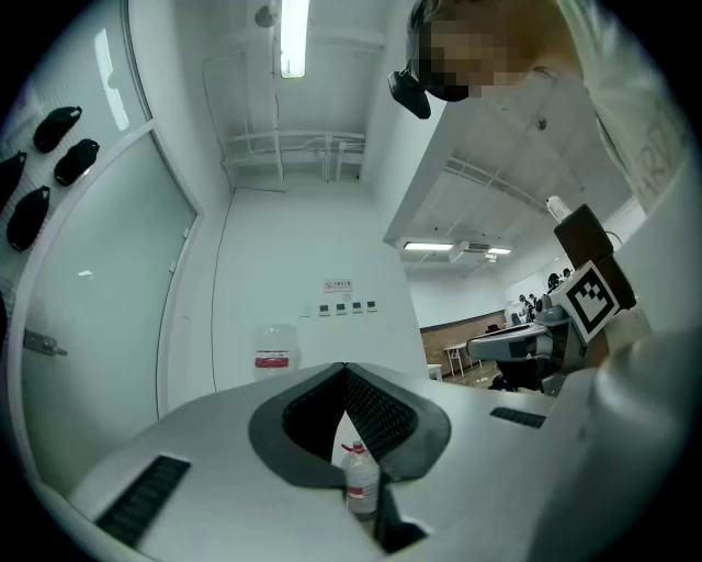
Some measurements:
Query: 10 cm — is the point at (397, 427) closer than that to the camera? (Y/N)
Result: Y.
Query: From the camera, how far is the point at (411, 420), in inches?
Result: 2.1 in.
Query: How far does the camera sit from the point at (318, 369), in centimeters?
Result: 9.5 cm.
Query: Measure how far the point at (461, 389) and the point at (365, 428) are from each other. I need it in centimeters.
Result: 5.8 cm.
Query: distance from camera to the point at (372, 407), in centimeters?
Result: 7.4 cm.
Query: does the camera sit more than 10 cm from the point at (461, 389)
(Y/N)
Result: N.
